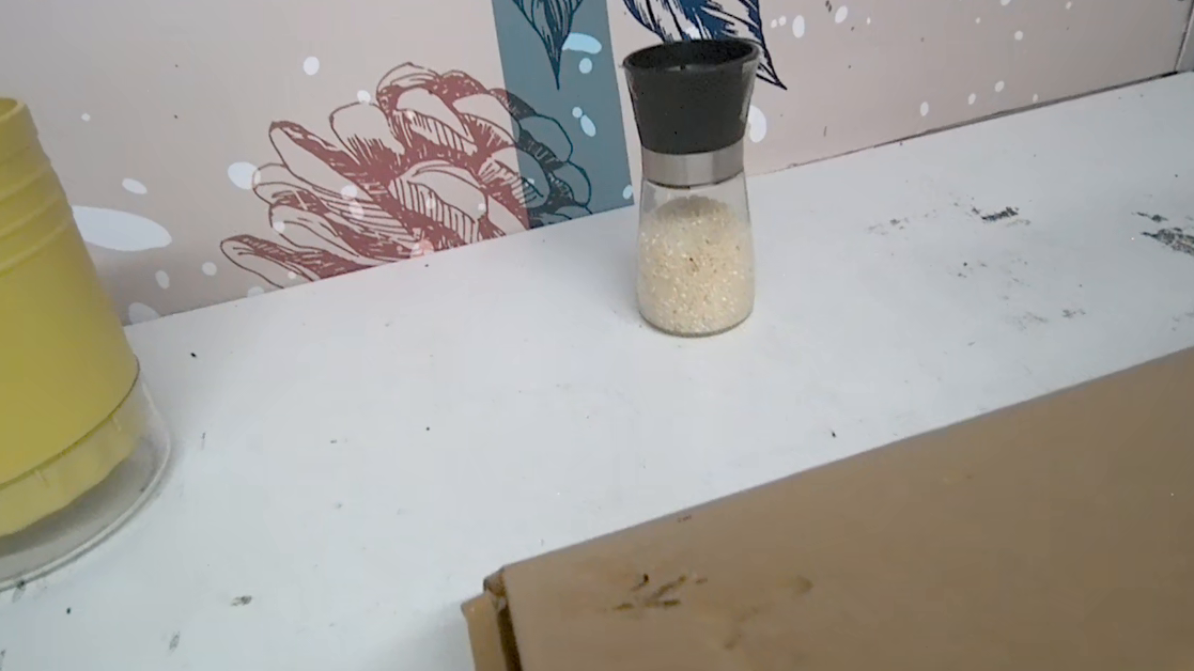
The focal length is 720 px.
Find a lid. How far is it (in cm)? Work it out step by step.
Pixel: (688, 79)
Opposite edges: (633, 103), (751, 91)
Size in pixels = √((751 − 633)² + (103 − 91)²) = 119 px
Physical size ≈ 5.2 cm
Depth = focal length × physical size ÷ size in pixels = 720 × 5.2 ÷ 119 = 31.5 cm
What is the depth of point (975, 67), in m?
0.628
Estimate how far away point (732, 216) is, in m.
0.354
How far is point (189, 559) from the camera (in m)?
0.288
